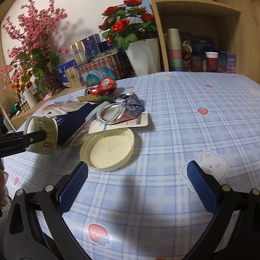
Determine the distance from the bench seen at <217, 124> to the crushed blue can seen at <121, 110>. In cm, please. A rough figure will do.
18
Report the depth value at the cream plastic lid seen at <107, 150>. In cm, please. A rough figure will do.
20
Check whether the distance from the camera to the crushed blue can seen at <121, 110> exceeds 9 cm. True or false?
true
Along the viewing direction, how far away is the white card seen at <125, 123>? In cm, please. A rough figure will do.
21
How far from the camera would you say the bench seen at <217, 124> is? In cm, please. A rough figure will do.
18
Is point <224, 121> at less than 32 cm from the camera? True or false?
true
